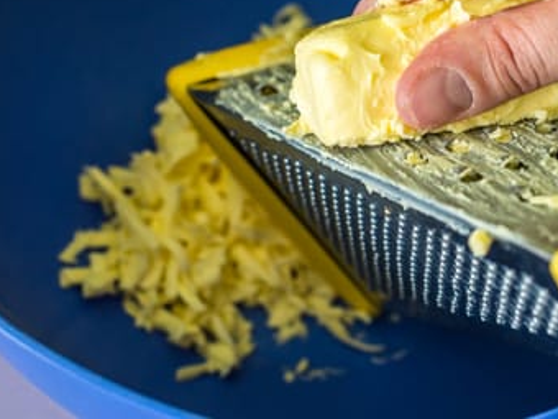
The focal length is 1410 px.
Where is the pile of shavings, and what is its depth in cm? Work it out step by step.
Location: (197, 247)
Edges: (128, 165), (358, 349)
Size in pixels = √((358 − 128)² + (349 − 165)²) = 295 px
Actual size ≈ 10.2 cm
Distance = focal length × actual size ÷ size in pixels = 1410 × 10.2 ÷ 295 = 48.8 cm
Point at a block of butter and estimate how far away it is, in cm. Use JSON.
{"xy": [391, 45], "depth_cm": 38.6}
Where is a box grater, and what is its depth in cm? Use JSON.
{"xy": [417, 202], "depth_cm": 36.4}
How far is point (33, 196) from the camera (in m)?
0.47
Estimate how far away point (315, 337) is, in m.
0.49
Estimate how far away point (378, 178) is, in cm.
37.6
